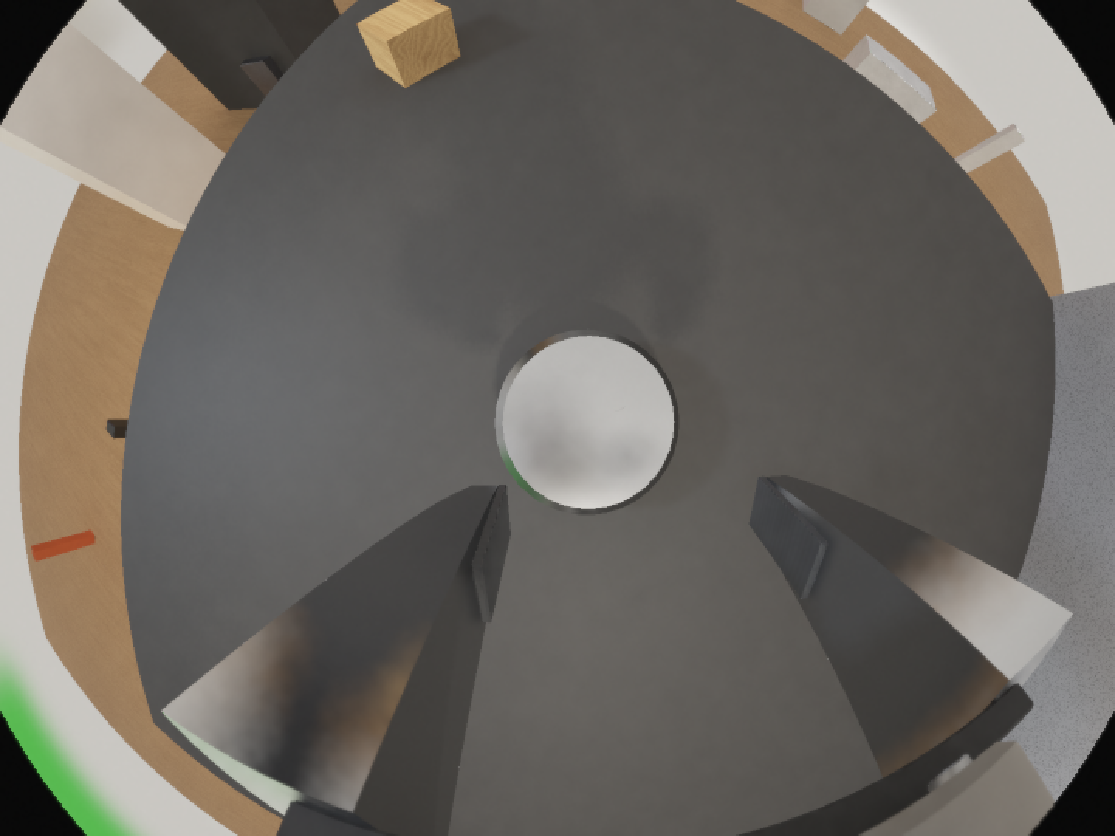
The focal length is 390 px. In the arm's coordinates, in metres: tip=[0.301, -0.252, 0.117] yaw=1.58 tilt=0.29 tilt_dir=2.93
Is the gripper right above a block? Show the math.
Block: pixel (411, 39)
Going straight down, the gripper lands at: (600, 471)
Offset right in the image ≈ -0.111 m
Offset up in the image ≈ 0.277 m
Image right, in the arm's axes = (cos(yaw), sin(yaw)) = (cos(1.58), sin(1.58)) = (-0.009, 1.000)
Image up, in the arm's axes = (-sin(yaw), cos(yaw)) = (-1.000, -0.009)
Move = offset right × image right + offset up × image up = -0.111 × (-0.009, 1.000) + 0.277 × (-1.000, -0.009) = (-0.276, -0.113) m
Target = tip + move = (0.301, -0.252) + (-0.276, -0.113) = (0.025, -0.365) m
Length of the move = √((-0.276)² + (-0.113)²) = 0.298 m
Lined up (within 0.02 m)? 0.298 ≥ 0.02, so no
